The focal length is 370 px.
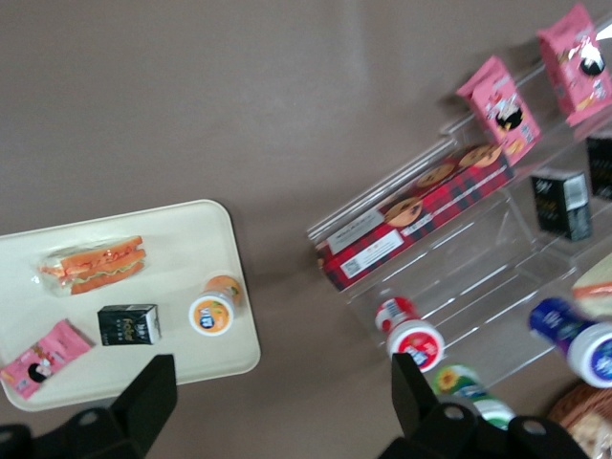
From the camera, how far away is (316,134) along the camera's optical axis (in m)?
0.491

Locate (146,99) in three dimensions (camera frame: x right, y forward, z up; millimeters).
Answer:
(-210, 472, 168)

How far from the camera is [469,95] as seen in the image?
0.431m

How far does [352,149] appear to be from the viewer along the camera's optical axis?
1.632ft

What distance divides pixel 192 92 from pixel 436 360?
1.416 ft

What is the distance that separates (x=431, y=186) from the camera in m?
0.416

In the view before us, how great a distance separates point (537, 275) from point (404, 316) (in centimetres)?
27.4

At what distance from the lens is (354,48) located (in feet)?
1.544

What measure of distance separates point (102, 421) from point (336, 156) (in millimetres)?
440

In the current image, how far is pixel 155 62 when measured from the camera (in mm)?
463

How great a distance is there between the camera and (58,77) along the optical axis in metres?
0.461

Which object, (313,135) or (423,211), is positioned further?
(313,135)

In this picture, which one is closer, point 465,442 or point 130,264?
point 465,442

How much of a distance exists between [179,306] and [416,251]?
35.1cm

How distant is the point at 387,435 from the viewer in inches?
23.51

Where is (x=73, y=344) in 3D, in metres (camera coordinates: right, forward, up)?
(-0.334, 0.515, -0.162)
